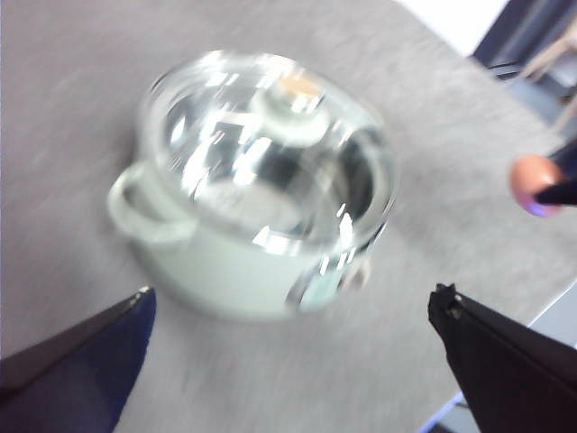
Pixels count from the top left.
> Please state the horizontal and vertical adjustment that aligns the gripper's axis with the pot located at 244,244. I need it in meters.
0.037 m left and 0.052 m down
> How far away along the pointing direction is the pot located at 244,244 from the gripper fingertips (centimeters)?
15.8 cm
